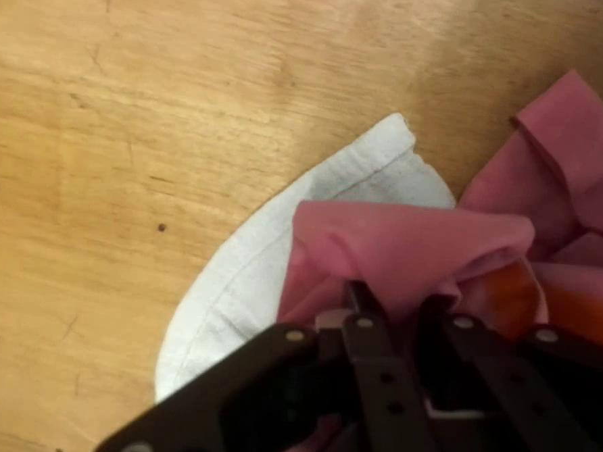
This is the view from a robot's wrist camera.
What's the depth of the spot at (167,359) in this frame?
Its depth is about 26.6 centimetres.
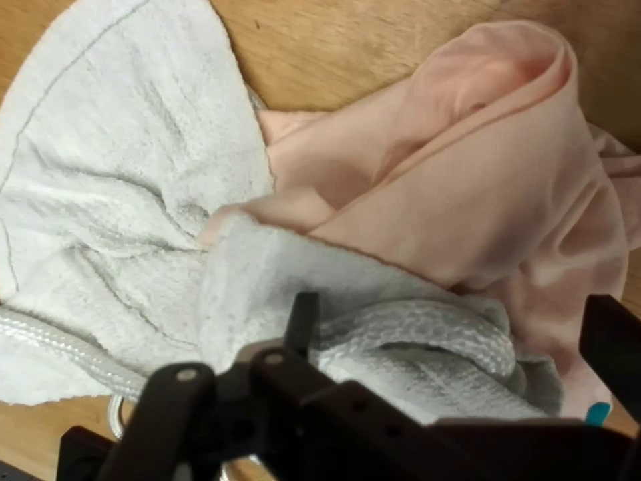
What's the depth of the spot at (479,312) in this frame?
Its depth is about 15.9 centimetres.
